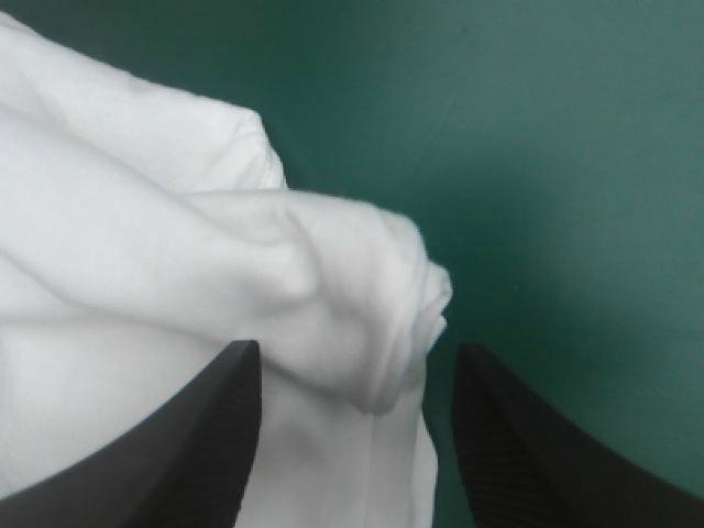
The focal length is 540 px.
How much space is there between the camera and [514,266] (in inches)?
5.85

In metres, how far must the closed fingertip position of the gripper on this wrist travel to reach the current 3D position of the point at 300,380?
0.03

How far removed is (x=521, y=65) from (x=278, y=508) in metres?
0.14

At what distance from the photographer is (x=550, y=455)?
7.6 cm

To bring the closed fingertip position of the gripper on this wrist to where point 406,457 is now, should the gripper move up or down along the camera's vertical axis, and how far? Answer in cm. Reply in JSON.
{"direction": "down", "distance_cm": 2.8}

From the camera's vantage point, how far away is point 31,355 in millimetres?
153

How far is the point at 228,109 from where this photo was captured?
158 millimetres

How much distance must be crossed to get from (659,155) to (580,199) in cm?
2.1

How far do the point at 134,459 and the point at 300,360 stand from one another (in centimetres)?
7.5

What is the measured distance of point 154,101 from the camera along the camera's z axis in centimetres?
15.7

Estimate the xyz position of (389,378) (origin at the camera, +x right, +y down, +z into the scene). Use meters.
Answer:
(0.010, 0.037, 0.144)

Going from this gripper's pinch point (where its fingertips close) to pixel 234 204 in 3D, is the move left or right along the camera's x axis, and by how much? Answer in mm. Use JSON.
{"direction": "left", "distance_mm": 33}

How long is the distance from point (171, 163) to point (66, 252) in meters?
0.04

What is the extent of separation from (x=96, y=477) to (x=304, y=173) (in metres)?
0.11

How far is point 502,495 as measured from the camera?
0.292 ft

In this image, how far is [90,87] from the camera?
0.16 meters

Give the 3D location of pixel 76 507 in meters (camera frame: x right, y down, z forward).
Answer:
(-0.031, 0.030, 0.061)

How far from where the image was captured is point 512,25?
0.14 m

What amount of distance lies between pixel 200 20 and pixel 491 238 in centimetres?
10.8

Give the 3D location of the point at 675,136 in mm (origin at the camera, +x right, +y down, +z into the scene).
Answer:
(81, -25, 137)

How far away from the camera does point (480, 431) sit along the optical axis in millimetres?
100

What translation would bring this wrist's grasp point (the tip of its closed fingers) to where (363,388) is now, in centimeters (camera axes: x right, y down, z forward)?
(0.2, 0.8, 2.3)
